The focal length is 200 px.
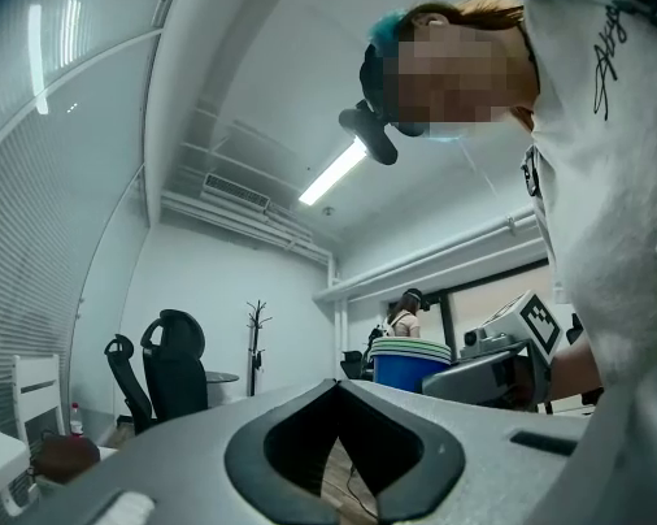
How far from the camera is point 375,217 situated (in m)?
3.434

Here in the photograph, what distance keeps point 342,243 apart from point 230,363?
287.8 centimetres

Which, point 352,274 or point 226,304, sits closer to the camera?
point 226,304

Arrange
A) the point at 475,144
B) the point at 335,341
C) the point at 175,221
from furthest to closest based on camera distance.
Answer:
the point at 335,341
the point at 175,221
the point at 475,144

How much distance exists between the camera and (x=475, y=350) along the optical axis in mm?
166

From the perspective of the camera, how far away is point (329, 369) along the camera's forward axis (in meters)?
3.110

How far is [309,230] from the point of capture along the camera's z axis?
11.412 feet

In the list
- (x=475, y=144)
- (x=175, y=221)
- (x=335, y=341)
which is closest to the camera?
(x=475, y=144)

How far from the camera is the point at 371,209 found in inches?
129.17

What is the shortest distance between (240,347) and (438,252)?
276.8 centimetres

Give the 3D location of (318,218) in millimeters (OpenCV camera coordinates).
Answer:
(-175, -780, 3482)

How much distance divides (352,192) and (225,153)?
1.895m

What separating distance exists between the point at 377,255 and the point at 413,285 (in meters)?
0.798

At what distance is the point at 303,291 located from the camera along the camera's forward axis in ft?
11.306

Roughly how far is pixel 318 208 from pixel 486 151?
2.679 metres

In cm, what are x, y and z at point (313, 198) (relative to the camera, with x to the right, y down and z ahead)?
(-19.0, -81.2, 243.2)

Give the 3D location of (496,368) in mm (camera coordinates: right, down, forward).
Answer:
(122, 74, 101)

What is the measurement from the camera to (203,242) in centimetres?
262.0

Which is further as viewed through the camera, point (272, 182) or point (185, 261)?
point (272, 182)

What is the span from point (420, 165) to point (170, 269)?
3593 millimetres

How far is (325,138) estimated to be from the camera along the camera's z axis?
227.7 cm

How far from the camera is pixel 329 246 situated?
3.810 metres

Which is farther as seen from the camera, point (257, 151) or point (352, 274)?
point (352, 274)
